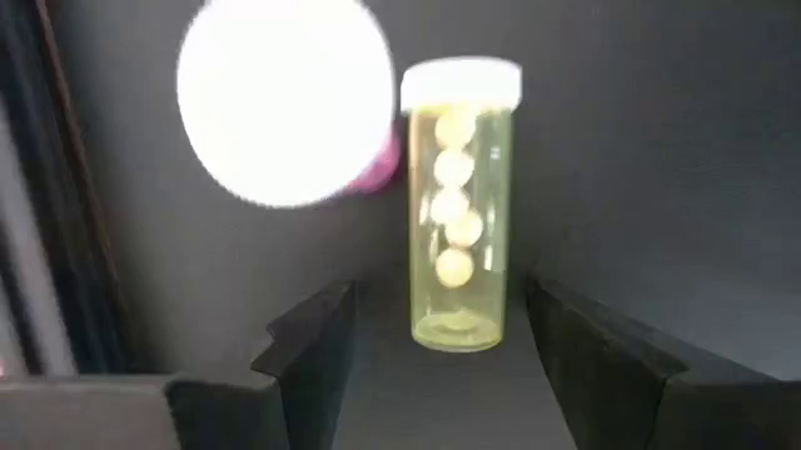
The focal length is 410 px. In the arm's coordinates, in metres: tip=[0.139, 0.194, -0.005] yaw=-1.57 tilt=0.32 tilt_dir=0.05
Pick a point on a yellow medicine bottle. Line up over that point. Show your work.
Yellow medicine bottle: at (462, 205)
Spot straight below the gripper: (441, 299)
Gap right in the image ≈ 0.003 m
Gap up in the image ≈ 0.025 m
Image right, in the arm's axes = (cos(yaw), sin(yaw)) = (cos(-1.57), sin(-1.57)) = (0.001, -1.000)
Image up, in the arm's axes = (-sin(yaw), cos(yaw)) = (1.000, 0.001)
Move = gap right × image right + gap up × image up = 0.003 × (0.001, -1.000) + 0.025 × (1.000, 0.001) = (0.025, -0.003) m
Target = tip + move = (0.139, 0.194) + (0.025, -0.003) = (0.164, 0.191) m
Length of the move = √(0.025² + (-0.003)²) = 0.025 m
Lined up to begin with (within 0.02 m)? 0.025 ≥ 0.02, so no
